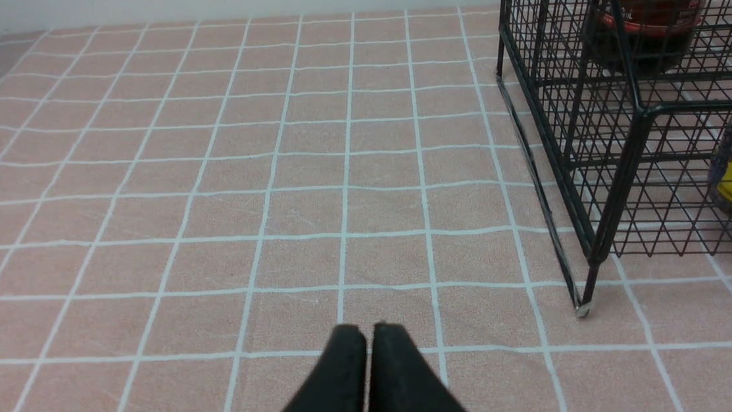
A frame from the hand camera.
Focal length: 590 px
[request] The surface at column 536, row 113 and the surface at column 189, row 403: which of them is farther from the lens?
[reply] surface at column 536, row 113
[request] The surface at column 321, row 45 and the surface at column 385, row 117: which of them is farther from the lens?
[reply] surface at column 321, row 45
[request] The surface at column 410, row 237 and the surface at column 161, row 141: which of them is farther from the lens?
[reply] surface at column 161, row 141
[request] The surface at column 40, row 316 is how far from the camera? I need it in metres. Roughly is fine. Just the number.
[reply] 0.31
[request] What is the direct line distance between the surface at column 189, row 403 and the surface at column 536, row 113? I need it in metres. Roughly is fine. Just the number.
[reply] 0.26
